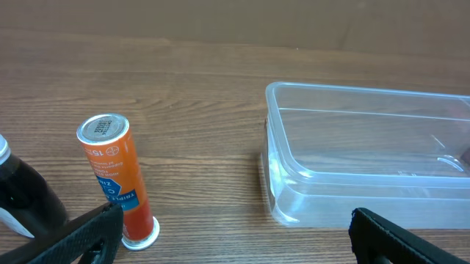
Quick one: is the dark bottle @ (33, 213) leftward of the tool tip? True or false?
True
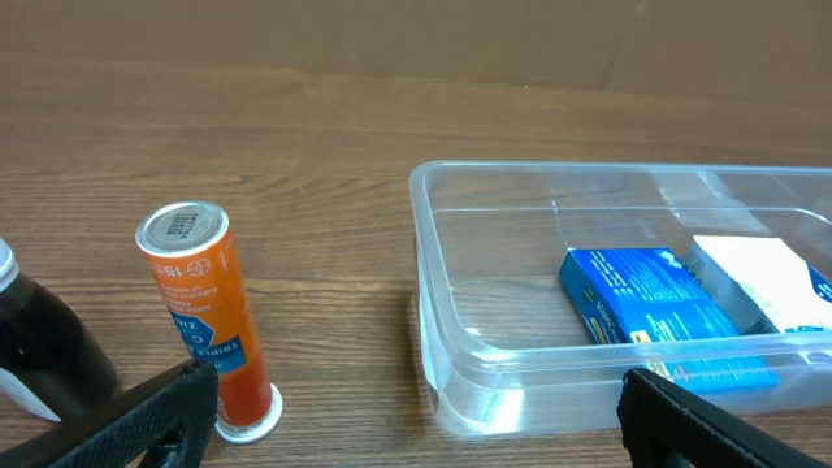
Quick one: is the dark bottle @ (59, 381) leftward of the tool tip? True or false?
True
